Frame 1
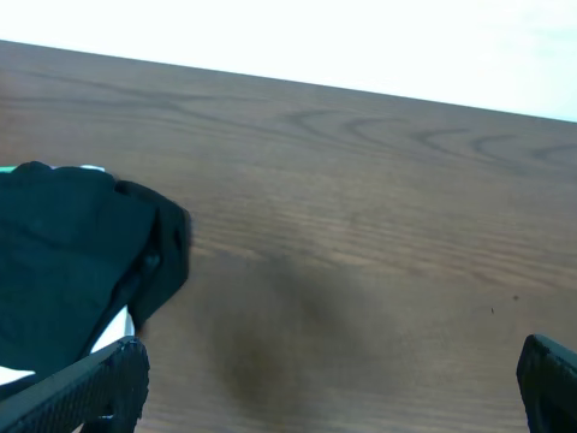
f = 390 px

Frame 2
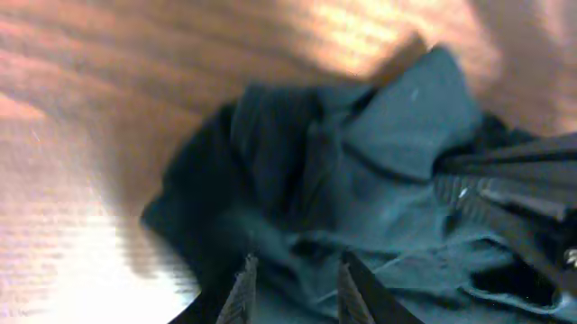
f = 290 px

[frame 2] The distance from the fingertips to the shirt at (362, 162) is 6.6 cm.
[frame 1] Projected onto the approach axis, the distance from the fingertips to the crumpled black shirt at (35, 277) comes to 16.4 cm.
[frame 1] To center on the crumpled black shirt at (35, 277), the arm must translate left.
